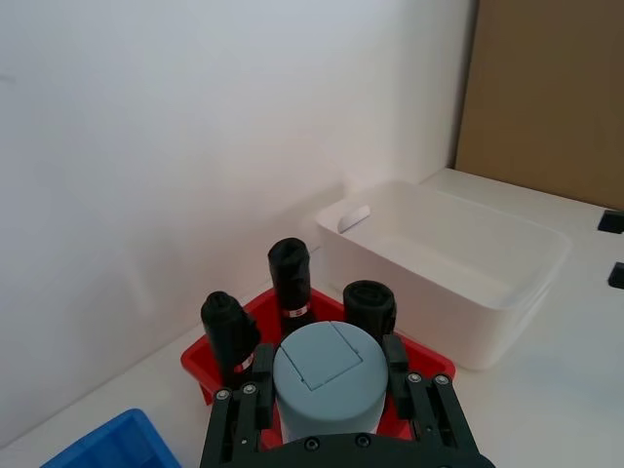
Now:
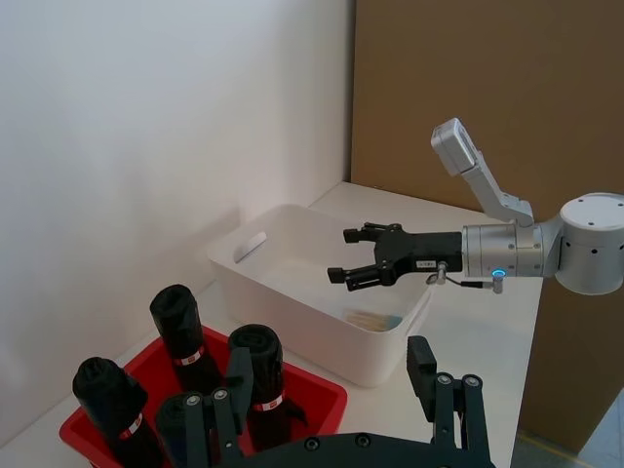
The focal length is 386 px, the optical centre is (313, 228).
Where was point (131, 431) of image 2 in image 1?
[243, 366]
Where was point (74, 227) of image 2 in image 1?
[203, 177]
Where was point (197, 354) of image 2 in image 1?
[304, 308]
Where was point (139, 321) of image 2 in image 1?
[245, 277]
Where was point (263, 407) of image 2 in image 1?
hidden
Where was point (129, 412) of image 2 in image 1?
[244, 349]
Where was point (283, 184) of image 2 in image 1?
[388, 162]
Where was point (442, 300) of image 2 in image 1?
[559, 296]
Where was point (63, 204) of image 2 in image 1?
[197, 154]
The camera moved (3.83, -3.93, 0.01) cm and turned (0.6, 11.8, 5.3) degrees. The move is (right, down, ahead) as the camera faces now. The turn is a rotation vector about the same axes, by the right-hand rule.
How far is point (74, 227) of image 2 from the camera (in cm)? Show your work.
In image 1: (203, 177)
Lens distortion: small
Without the rotation = (203, 177) rotated by (-0.6, -11.8, -5.3) degrees = (106, 192)
Shift in y = 192 - 227 = -35 px
Pixels from centre = 192 - 228 = -36 px
Depth = (focal length · move down - pixels from centre · move ahead) / shift = (386 · (-3.93) - (-36) · 0.01) / (-35) = (-1516.98 - (-0.36)) / (-35) = -1516.62 / (-35) = 43.3 cm
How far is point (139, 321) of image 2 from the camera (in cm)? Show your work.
In image 1: (245, 277)
Lens distortion: small
Without the rotation = (245, 277) rotated by (-0.6, -11.8, -5.3) degrees = (164, 294)
Shift in y = 294 - 321 = -27 px
Pixels from centre = 294 - 228 = 66 px
Depth = (focal length · move down - pixels from centre · move ahead) / shift = (386 · (-3.93) - 66 · 0.01) / (-27) = (-1516.98 - 0.66) / (-27) = -1517.64 / (-27) = 56.2 cm
